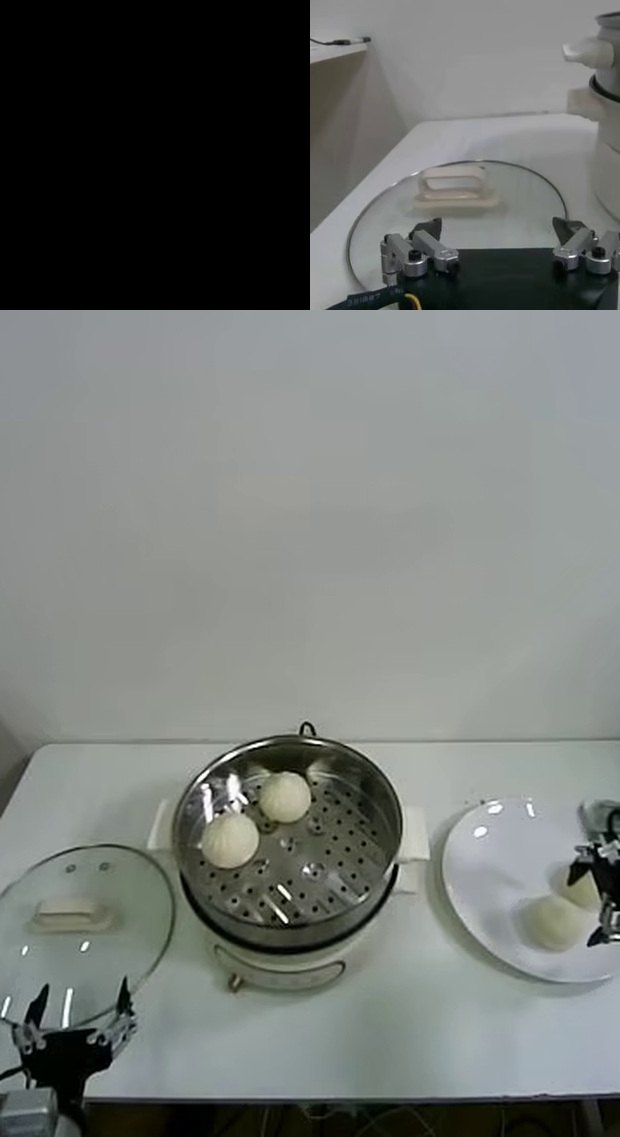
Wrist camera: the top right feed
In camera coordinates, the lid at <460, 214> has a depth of 0.37m.
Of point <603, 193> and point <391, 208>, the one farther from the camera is point <391, 208>.
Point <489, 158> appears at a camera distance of 0.50m.
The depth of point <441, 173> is 0.34m.
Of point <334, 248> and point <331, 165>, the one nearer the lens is point <334, 248>.
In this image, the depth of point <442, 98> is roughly 0.71m.
